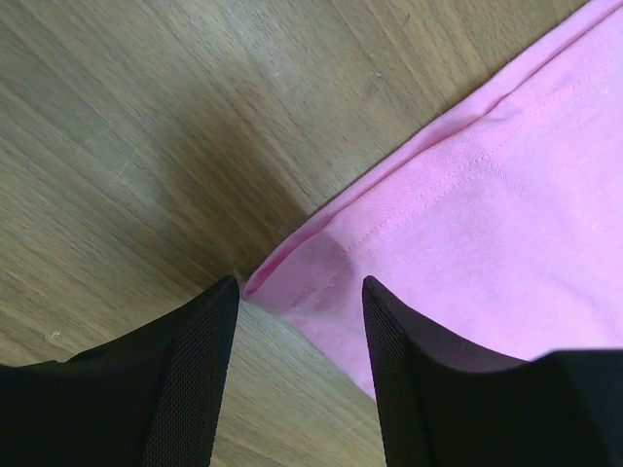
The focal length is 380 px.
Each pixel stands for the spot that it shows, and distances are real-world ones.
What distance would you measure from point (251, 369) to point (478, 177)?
0.128m

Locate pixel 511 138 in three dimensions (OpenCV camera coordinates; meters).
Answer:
(0.082, -0.041, 0.156)

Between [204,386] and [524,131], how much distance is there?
0.505ft

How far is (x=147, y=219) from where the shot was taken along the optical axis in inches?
5.39

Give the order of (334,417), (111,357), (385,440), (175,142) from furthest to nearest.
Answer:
(334,417) → (175,142) → (385,440) → (111,357)

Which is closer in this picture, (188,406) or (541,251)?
(188,406)

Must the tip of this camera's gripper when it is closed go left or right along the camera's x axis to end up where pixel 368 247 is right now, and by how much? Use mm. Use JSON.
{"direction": "right", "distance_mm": 29}

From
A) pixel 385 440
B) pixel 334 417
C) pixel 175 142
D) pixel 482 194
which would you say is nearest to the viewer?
pixel 385 440

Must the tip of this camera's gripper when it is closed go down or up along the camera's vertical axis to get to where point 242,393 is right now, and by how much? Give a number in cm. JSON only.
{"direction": "down", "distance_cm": 5.1}

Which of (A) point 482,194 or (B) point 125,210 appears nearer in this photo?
(B) point 125,210

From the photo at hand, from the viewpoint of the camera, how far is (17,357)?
143mm

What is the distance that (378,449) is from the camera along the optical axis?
0.202 metres

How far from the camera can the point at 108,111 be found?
12.3cm

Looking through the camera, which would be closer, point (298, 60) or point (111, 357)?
point (111, 357)

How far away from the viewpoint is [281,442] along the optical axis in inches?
7.31

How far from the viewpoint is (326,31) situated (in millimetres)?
129

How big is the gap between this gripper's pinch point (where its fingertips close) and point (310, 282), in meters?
0.010

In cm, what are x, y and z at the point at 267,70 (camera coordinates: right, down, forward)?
(-1.6, -5.7, 12.9)

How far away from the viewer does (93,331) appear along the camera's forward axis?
14.6 cm

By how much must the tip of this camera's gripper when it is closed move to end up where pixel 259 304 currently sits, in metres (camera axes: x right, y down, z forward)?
(-0.016, 0.008, 0.008)

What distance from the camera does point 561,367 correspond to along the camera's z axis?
35 millimetres

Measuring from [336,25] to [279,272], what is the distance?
3.64 inches

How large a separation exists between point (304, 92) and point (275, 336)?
0.099 m

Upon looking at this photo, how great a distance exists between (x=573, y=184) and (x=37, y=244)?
220mm

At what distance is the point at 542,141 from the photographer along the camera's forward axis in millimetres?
160

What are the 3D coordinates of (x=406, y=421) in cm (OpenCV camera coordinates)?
(1.9, 3.8, 7.9)
